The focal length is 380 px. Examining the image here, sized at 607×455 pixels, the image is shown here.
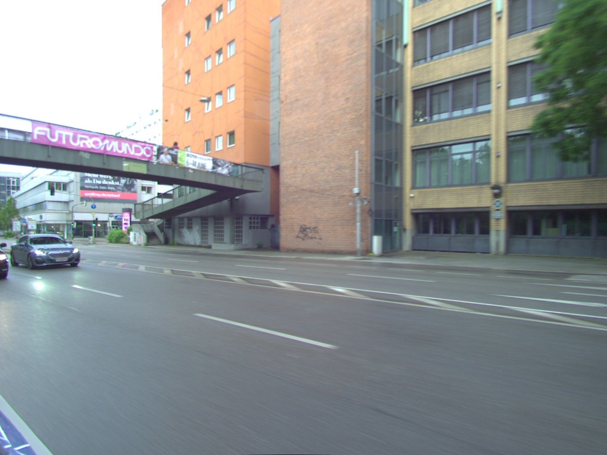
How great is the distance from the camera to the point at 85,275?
43.7 feet

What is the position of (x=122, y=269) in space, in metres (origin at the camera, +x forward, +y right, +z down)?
(15.42, -7.50, 1.68)

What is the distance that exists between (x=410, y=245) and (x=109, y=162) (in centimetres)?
1930

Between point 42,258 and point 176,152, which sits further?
point 176,152

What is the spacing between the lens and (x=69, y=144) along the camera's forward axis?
686 inches

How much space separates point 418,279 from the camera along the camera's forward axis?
11736mm

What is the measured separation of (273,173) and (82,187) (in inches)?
1969

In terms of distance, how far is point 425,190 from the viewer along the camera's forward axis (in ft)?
84.4

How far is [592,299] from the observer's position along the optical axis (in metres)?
8.00

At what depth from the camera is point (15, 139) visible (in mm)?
17999

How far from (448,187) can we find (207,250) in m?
20.6

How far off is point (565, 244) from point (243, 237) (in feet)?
73.3

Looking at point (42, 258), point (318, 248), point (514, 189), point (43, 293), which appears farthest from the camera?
point (318, 248)

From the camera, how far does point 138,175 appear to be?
2094cm

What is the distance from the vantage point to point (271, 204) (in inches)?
1341

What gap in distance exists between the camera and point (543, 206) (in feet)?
70.2

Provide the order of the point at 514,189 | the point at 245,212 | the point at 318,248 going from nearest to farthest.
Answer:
the point at 514,189 → the point at 318,248 → the point at 245,212

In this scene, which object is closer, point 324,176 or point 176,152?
point 176,152

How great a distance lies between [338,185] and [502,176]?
959cm

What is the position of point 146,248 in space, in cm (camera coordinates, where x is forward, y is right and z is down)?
(4121, -1734, 221)

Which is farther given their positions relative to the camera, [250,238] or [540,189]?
[250,238]

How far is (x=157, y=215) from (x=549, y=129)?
33.0 metres

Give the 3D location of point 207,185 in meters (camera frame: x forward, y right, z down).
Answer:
(25.26, -6.48, -2.72)
